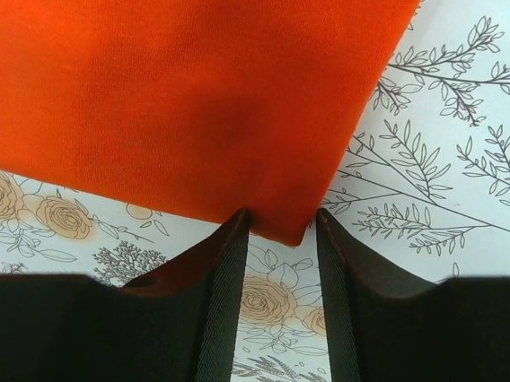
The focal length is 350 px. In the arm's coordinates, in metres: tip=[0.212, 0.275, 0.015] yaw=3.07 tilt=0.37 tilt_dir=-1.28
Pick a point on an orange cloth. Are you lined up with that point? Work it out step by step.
Orange cloth: pixel (193, 84)
Where the gripper would land: (281, 216)
Offset right in the picture ≈ -0.026 m
Offset up in the picture ≈ 0.059 m
Picture right, in the arm's axes = (cos(yaw), sin(yaw)) = (cos(3.07), sin(3.07)) = (-0.997, 0.072)
Picture up, in the arm's axes = (-sin(yaw), cos(yaw)) = (-0.072, -0.997)
Move = offset right * picture right + offset up * picture up = -0.026 * (-0.997, 0.072) + 0.059 * (-0.072, -0.997) = (0.022, -0.061) m
Target = tip + move = (0.212, 0.275) + (0.022, -0.061) = (0.234, 0.214) m
Length of the move = sqrt(0.022^2 + (-0.061)^2) = 0.065 m
Lined up (within 0.02 m)? 0.065 >= 0.02, so no
